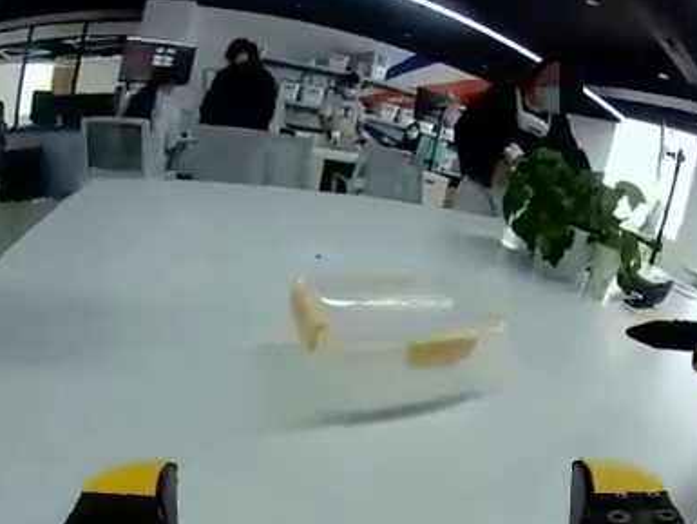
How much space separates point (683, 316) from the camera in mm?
750

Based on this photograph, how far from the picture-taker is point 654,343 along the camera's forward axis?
0.842ft

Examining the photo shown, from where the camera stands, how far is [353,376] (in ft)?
1.088

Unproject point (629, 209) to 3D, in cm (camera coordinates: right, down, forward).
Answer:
(67.3, -14.1, 74.3)

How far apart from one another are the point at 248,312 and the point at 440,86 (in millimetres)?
6458

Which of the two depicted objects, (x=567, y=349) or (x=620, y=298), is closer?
(x=567, y=349)

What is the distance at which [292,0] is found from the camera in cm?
463.2

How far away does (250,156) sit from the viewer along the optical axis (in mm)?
1505

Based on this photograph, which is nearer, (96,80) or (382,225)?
(382,225)

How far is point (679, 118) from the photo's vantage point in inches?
160.14

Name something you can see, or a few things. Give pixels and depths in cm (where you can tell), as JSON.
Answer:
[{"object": "clear plastic food container", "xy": [393, 334]}, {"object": "potted plant", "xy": [574, 209], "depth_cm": 71.9}]

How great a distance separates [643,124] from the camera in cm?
464.8

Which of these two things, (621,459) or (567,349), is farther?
(567,349)

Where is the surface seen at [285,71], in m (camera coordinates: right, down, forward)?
(-1.025, -2.897, 5.314)

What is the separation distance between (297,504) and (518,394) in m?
0.249

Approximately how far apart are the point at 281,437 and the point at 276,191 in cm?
92.8

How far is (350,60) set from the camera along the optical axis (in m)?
5.534

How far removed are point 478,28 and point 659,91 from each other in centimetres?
284.7
